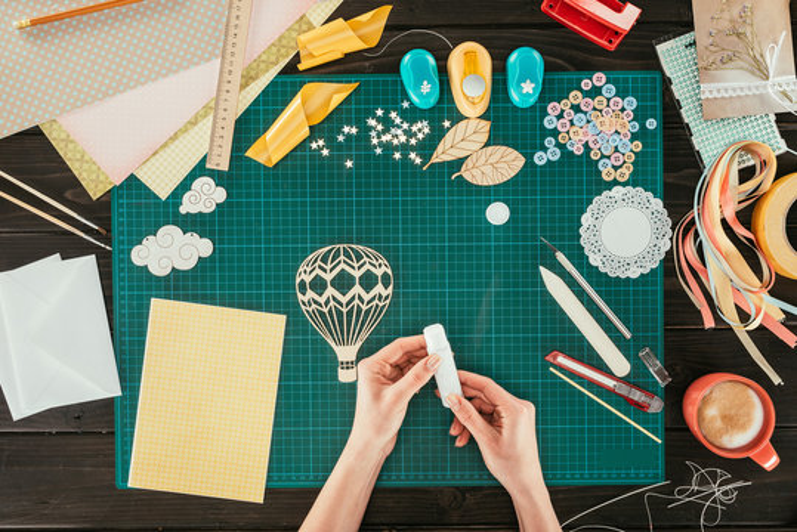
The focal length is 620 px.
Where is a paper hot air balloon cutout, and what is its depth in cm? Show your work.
Position in the image: (345, 297)
Endpoints: (343, 244), (346, 382)
Apparent span = √((346 - 343)² + (382 - 244)²) = 138 px
Real span ≈ 15.1 cm
Distance = focal length · real span / apparent span = 620 · 15.1 / 138 = 67.8 cm
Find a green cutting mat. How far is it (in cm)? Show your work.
Position in the image: (425, 277)
Endpoints: (114, 241), (660, 312)
Apparent span = √((660 - 114)² + (312 - 241)²) = 551 px
Real span ≈ 60.4 cm
Distance = focal length · real span / apparent span = 620 · 60.4 / 551 = 68.0 cm
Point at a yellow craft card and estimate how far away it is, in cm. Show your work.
Position in the image: (207, 401)
Endpoints: (195, 494), (218, 308)
Apparent span = √((218 - 195)² + (494 - 308)²) = 187 px
Real span ≈ 20.5 cm
Distance = focal length · real span / apparent span = 620 · 20.5 / 187 = 68.0 cm
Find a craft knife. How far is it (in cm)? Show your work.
Position in the image: (608, 383)
Endpoints: (549, 353), (661, 408)
Apparent span = √((661 - 549)² + (408 - 353)²) = 125 px
Real span ≈ 13.6 cm
Distance = focal length · real span / apparent span = 620 · 13.6 / 125 = 67.5 cm
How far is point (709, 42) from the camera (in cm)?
66.5
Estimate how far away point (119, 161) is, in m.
0.673
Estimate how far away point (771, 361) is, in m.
0.687
